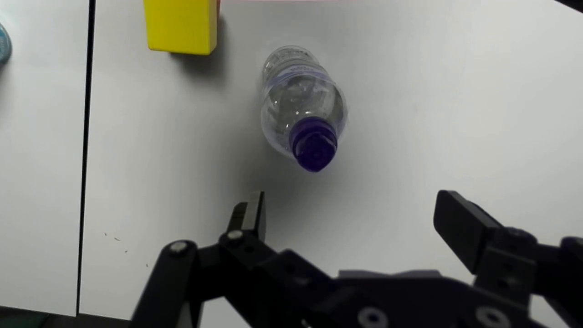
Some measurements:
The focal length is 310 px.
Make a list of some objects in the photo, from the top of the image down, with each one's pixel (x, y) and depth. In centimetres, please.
- yellow box: [184, 26]; 24.7 cm
- clear plastic bottle: [304, 113]; 23.0 cm

